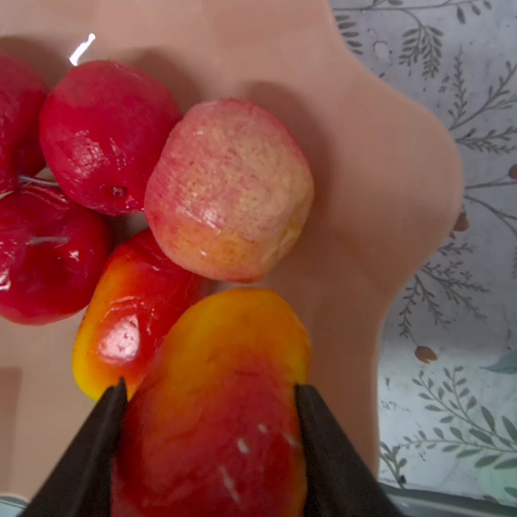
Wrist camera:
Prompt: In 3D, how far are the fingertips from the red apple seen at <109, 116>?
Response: Distance is 97 millimetres.

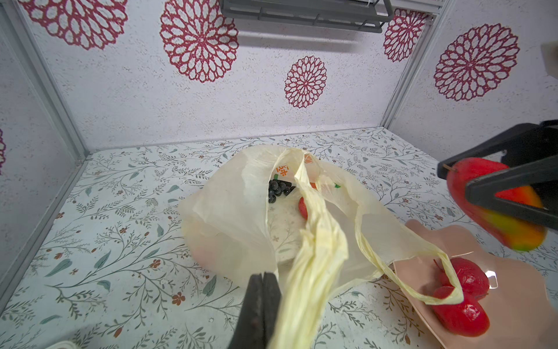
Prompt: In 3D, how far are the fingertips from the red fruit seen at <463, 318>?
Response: Distance is 348 millimetres.

